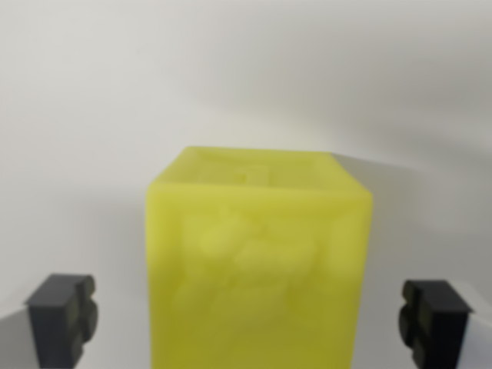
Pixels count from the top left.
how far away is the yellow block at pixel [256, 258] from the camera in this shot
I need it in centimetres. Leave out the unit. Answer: 9.5
